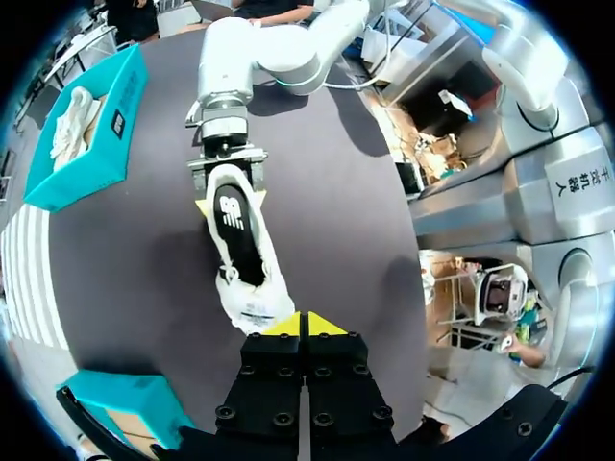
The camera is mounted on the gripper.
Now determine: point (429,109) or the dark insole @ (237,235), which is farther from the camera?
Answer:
Point (429,109).
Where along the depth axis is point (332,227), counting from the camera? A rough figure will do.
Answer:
16 in.
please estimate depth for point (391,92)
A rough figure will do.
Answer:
57 in.
